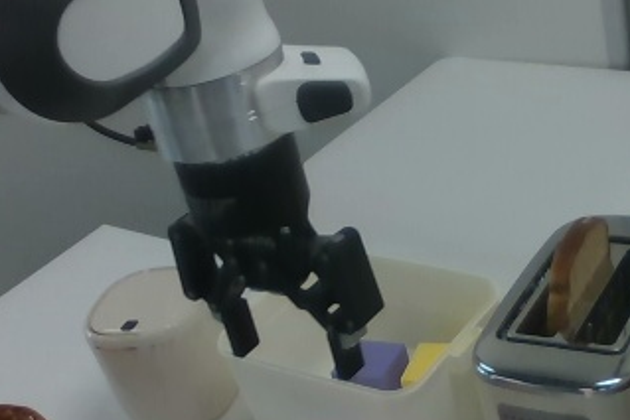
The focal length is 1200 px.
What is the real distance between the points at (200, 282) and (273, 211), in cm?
11.7
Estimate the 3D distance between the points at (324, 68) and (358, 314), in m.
0.149
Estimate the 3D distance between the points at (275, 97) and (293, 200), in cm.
7.0
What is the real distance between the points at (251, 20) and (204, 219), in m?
0.125
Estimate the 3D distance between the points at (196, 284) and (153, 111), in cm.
15.6
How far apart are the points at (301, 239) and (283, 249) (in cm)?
1.2
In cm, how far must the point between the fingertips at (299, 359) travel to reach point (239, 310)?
5.4
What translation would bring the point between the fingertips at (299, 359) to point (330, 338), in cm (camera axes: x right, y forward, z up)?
2.4, -5.0, 1.7
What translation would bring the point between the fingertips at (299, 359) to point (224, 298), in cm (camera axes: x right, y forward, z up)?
-4.9, -1.2, 4.1
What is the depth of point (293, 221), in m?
0.723
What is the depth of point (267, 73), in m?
0.675
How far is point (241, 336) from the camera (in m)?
0.819
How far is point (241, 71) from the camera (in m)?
0.664
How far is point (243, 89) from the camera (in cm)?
66.8
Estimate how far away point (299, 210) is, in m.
0.725
